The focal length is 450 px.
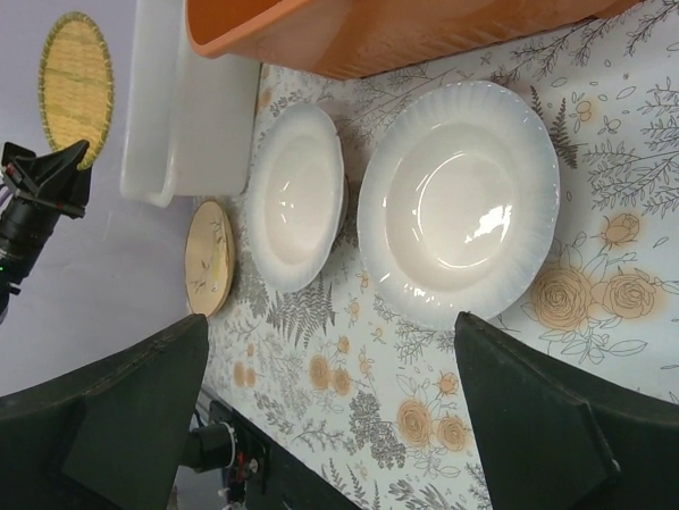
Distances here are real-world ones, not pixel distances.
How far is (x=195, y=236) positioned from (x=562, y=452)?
779 millimetres

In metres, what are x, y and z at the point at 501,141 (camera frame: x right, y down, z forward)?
(0.110, -0.077, 0.306)

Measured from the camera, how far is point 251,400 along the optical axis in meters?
0.63

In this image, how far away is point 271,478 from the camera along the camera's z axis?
1.893ft

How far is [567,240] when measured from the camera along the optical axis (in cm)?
29.2

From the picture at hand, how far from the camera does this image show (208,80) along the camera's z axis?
594 mm

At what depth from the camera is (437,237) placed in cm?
36.5

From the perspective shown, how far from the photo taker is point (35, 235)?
21.67 inches

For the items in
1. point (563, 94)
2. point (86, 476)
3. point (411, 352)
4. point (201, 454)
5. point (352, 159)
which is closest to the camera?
point (86, 476)

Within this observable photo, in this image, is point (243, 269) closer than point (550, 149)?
No

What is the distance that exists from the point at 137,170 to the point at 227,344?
362mm

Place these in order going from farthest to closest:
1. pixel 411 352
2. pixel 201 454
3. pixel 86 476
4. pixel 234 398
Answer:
pixel 234 398 → pixel 201 454 → pixel 411 352 → pixel 86 476

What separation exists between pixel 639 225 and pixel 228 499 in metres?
0.65

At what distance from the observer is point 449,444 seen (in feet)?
1.17

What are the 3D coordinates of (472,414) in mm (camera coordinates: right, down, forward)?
(38, 46, 127)

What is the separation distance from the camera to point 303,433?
523 millimetres

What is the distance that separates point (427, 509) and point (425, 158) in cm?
29.4

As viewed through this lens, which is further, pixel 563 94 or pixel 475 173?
pixel 475 173

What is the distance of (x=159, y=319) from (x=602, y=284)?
0.81m

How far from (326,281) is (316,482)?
229mm

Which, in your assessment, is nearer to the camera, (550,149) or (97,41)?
(550,149)

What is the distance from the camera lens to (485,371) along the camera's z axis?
117 millimetres

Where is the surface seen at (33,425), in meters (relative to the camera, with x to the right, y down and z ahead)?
(-0.044, 0.024, 0.062)
